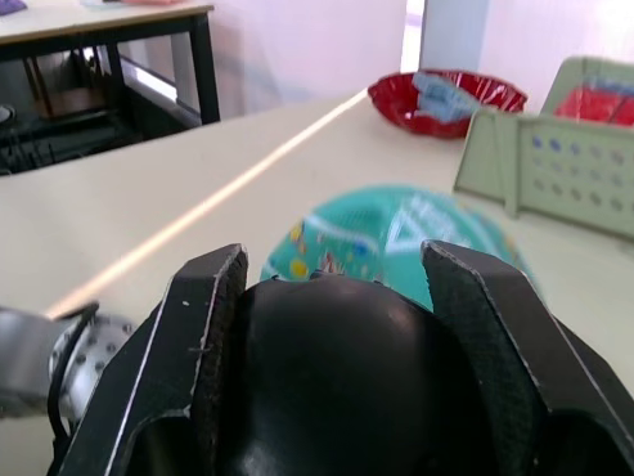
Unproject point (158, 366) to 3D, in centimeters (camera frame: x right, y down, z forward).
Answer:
(-1.9, 1.6, 6.1)

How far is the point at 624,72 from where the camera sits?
639mm

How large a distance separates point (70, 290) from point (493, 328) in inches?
18.85

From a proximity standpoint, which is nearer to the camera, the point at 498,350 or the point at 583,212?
the point at 498,350

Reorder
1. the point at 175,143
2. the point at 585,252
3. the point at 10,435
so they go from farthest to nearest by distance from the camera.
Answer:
the point at 175,143, the point at 585,252, the point at 10,435

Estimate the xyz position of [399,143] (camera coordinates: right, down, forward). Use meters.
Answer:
(0.118, -0.136, 0.726)

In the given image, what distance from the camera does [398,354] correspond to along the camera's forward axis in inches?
2.84

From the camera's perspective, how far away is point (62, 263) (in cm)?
50.5

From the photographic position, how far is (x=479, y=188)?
58.1 cm

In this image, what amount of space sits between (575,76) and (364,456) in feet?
2.406

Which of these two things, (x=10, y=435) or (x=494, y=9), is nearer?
(x=10, y=435)

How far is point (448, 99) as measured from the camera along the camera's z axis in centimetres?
76.7

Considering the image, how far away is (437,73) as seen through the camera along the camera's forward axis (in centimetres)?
84.8

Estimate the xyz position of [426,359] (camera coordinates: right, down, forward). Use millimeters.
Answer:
(16, 17, 73)

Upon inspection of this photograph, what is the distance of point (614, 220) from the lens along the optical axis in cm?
49.7

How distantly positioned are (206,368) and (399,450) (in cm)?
2.6

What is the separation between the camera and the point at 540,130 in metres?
0.506

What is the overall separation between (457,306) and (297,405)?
30 millimetres

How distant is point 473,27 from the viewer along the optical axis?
35.70 inches

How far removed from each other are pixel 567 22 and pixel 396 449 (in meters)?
0.879

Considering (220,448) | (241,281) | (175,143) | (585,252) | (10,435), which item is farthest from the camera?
(175,143)

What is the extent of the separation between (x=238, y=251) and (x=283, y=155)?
632 millimetres

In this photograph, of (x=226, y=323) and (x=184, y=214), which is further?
(x=184, y=214)
